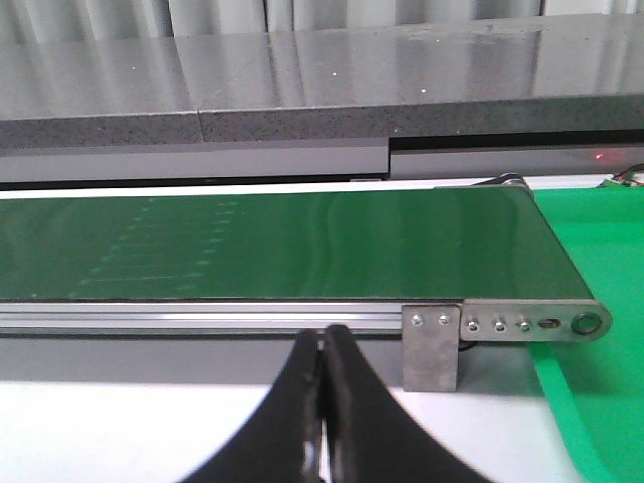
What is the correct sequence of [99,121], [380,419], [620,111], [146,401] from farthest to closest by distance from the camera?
[99,121] > [620,111] > [146,401] > [380,419]

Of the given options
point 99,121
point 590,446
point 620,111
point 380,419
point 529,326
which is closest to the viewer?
point 380,419

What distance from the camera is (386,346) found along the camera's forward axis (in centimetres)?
35.5

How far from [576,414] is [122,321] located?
10.57 inches

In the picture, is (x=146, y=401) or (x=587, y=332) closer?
(x=587, y=332)

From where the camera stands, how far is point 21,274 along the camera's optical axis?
0.345 metres

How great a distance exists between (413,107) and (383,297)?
313 millimetres

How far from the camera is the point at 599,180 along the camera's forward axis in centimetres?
56.2

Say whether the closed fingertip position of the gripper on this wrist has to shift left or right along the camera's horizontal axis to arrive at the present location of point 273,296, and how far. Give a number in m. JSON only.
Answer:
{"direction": "left", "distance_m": 0.031}

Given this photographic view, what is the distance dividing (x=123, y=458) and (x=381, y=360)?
0.172 metres

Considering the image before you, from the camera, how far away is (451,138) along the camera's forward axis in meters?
0.588

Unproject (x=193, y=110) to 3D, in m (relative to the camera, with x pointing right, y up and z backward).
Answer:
(-0.146, 0.140, -0.580)

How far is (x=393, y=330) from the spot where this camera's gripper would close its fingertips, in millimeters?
194

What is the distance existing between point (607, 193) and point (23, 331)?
19.63 inches

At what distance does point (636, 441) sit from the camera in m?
0.277

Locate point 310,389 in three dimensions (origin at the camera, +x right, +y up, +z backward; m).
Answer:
(-0.001, -0.027, -0.085)

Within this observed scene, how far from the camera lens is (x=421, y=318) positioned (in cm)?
29.2

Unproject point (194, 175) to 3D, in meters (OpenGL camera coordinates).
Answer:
(-0.156, 0.068, -0.624)

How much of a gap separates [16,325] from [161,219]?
0.126 meters

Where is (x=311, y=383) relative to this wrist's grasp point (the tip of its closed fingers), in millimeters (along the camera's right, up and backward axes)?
(-4, 5, 30)

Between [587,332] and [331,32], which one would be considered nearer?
[587,332]

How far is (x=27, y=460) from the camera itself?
0.295 m

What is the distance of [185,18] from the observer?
3.819 ft

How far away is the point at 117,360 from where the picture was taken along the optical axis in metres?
0.365

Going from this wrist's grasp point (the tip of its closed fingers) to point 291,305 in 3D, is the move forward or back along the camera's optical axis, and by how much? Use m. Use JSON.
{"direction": "forward", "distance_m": 0.183}

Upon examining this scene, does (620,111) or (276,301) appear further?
(620,111)

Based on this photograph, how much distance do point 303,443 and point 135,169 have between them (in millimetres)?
609
